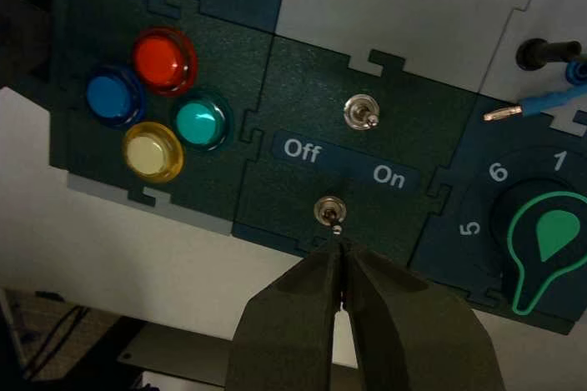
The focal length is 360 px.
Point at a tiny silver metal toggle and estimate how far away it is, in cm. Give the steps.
Location: (332, 212)
Opposite edges: (314, 208), (344, 218)
Apparent span = √((344 − 314)² + (218 − 208)²) = 32 px
Physical span ≈ 1.7 cm
Depth = focal length × physical span / apparent span = 360 × 1.7 / 32 = 19.1 cm
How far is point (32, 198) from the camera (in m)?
0.30
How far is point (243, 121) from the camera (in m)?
0.18
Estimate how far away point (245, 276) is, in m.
0.30
